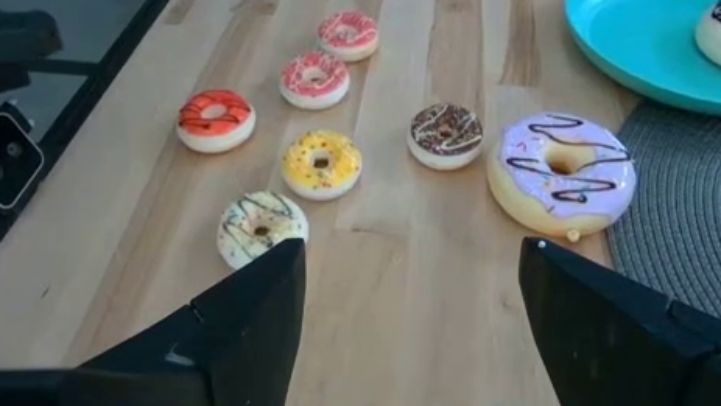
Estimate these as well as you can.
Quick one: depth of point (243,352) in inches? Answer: 2.7 in
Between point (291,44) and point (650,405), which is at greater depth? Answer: Point (291,44)
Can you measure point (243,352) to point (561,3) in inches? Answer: 17.9 in
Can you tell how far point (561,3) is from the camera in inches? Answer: 17.0 in
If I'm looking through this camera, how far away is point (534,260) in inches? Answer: 3.9 in
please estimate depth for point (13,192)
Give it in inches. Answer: 11.6 in
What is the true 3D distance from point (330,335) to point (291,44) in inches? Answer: 9.6 in
